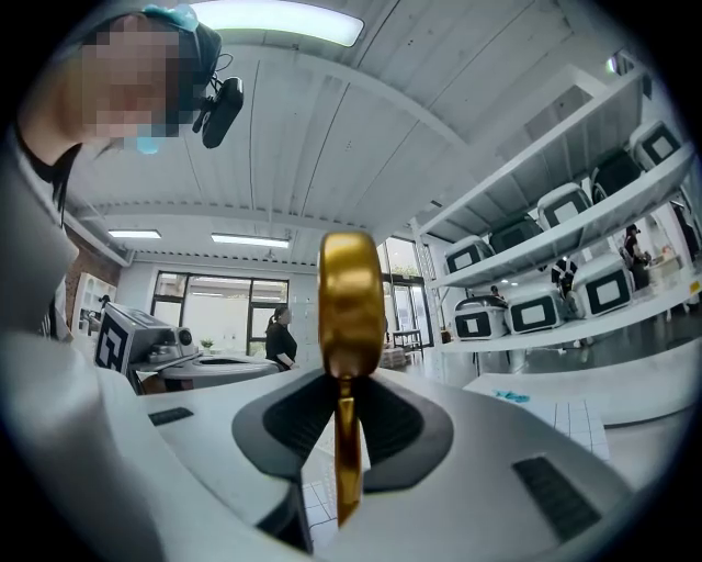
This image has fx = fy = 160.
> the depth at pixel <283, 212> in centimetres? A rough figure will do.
218
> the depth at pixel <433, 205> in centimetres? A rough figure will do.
417
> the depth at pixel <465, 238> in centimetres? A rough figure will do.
95
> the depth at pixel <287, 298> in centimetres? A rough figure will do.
372
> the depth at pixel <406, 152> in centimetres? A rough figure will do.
144
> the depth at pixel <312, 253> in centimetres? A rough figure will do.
343
